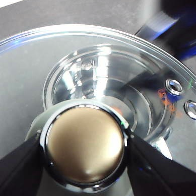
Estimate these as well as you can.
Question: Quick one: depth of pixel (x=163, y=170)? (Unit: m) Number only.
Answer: 0.068

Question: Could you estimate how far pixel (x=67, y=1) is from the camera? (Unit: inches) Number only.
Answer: 30.5

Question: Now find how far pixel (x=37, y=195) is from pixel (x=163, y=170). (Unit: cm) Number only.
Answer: 4.2

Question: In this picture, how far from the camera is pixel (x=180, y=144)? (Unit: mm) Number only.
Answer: 505

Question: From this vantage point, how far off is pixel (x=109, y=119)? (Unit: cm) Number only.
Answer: 10.2

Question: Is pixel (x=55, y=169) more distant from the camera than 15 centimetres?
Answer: No

